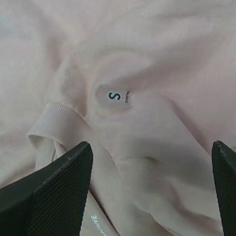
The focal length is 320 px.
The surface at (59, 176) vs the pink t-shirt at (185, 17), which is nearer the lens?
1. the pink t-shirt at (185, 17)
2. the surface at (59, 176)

2

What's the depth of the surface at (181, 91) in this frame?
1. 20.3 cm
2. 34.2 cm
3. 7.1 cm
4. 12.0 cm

1

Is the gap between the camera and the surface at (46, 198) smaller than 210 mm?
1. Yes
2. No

1

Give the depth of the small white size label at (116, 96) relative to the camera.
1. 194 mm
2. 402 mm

1

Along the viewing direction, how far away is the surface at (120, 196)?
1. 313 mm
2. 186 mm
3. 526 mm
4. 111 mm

2

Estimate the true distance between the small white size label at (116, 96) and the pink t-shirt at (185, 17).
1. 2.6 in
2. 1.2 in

1

